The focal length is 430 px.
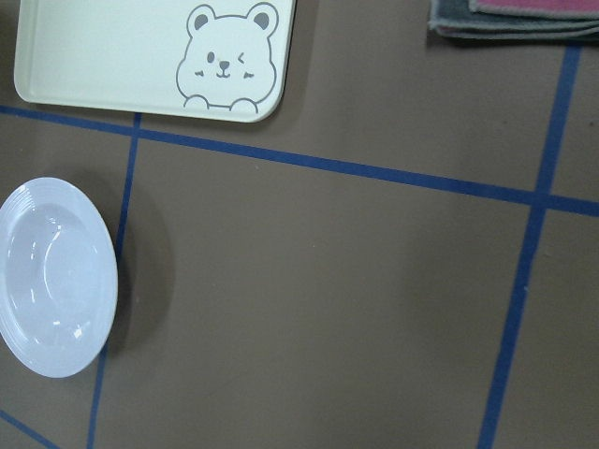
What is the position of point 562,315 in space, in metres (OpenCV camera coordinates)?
(0.178, 0.063, 0.293)

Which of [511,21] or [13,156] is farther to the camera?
[13,156]

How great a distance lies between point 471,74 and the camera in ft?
1.041

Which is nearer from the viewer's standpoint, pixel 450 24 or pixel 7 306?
pixel 450 24

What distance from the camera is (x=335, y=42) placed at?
1.195 feet

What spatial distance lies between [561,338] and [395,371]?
120 millimetres

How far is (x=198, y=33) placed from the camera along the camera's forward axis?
0.426 meters

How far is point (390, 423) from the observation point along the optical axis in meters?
0.345

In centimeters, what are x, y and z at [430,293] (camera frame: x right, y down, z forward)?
(10.0, 5.4, 33.1)

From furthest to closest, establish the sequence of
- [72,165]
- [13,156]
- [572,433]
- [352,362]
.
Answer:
[13,156], [72,165], [352,362], [572,433]

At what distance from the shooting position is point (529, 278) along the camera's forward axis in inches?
11.86

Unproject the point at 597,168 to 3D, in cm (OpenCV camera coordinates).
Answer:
(19.6, -3.6, 28.4)

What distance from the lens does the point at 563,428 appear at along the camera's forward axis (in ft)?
0.957

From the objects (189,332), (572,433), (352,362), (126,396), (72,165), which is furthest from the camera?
(72,165)

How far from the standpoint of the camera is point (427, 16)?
0.331 m

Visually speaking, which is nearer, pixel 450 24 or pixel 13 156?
pixel 450 24

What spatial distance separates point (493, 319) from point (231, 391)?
9.71 inches

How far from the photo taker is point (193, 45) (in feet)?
1.408

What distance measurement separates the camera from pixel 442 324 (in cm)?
32.7

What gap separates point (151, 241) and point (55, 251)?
0.142 meters

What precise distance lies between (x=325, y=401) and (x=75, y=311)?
310 millimetres

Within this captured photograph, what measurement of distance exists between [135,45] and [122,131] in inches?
3.66

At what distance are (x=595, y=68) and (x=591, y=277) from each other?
0.138m
